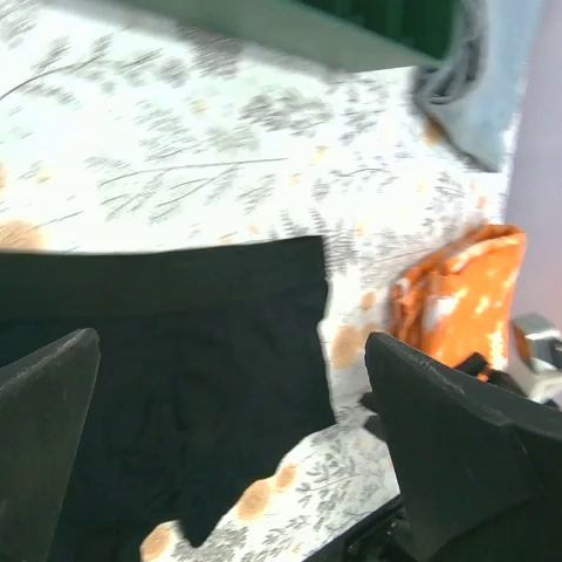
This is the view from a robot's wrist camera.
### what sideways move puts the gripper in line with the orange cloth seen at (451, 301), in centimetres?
Roughly 22.6 centimetres to the right.

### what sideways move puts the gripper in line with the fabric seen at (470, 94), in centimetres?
Roughly 23.2 centimetres to the right.

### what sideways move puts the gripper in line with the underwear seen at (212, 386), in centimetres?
Roughly 1.7 centimetres to the left.

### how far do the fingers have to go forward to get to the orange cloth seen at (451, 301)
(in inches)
The orange cloth seen at (451, 301) is 8.4 inches ahead.

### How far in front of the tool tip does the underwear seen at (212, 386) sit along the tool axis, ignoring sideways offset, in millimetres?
85 millimetres ahead.

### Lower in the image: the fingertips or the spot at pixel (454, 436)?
In the image, the spot at pixel (454, 436) appears lower than the fingertips.

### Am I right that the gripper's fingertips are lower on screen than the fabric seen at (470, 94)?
Yes.

